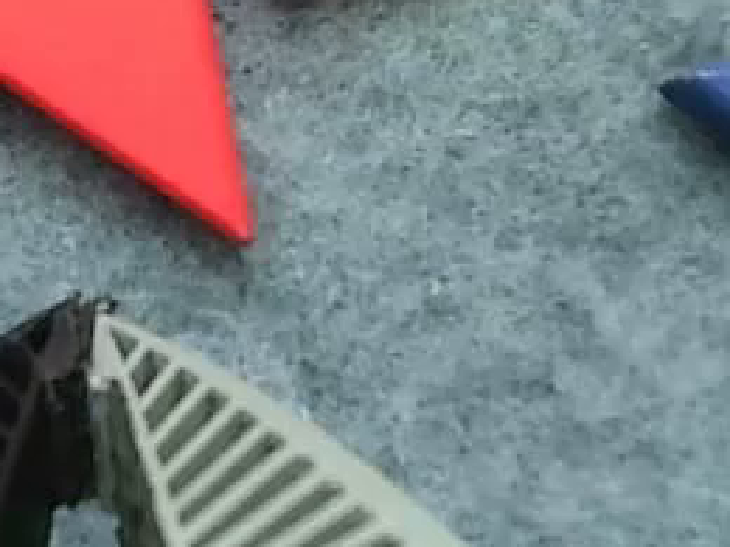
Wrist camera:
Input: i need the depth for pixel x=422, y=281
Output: 136 mm
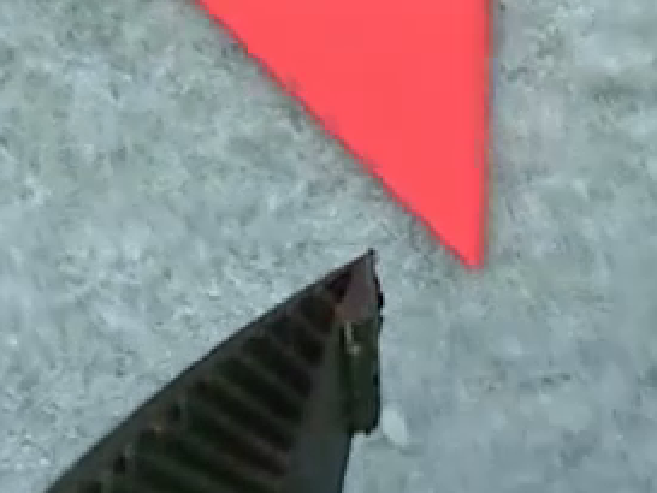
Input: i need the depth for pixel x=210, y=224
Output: 176 mm
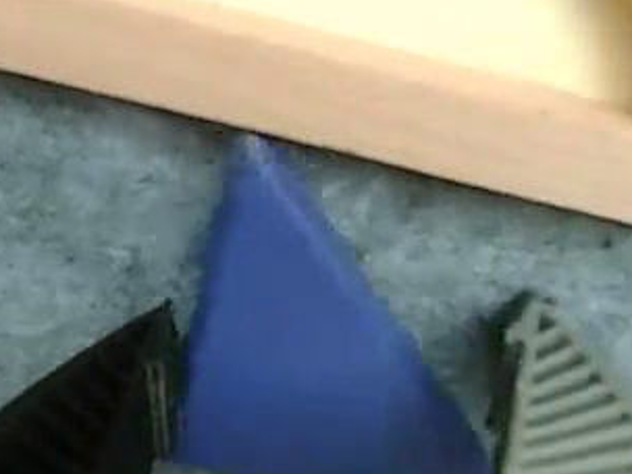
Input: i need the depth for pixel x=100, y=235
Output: 109 mm
